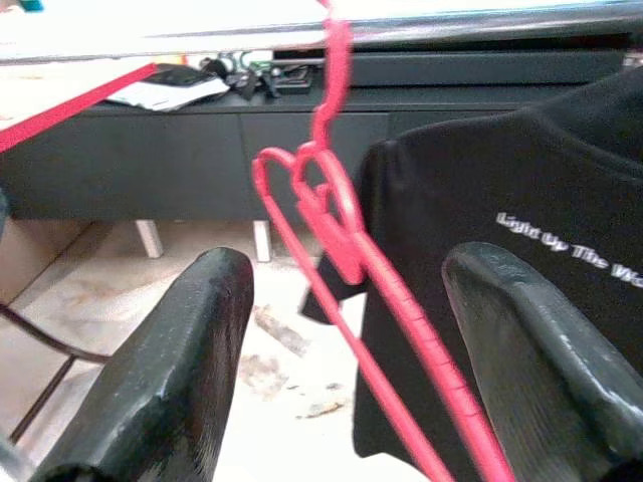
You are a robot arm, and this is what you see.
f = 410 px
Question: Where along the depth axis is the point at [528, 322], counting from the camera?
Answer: 0.067 metres

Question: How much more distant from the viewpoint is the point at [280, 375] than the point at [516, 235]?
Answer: 0.715 metres

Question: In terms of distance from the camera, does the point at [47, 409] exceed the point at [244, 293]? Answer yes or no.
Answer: Yes

